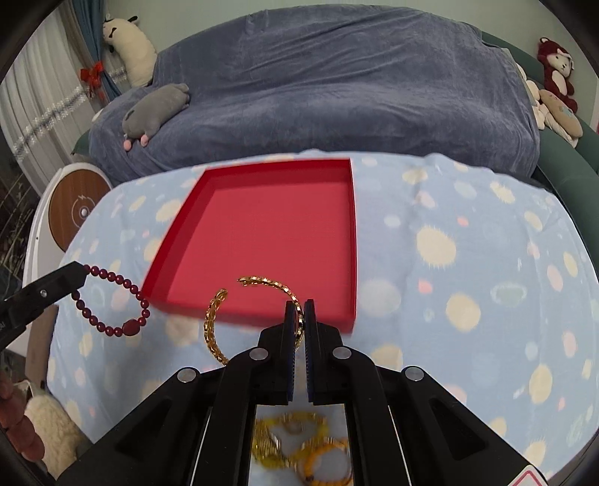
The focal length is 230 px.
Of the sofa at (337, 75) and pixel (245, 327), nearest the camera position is pixel (245, 327).
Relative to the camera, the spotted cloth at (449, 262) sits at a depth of 246 mm.
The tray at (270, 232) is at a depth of 314 mm.
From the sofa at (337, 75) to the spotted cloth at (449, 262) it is 1011 mm.
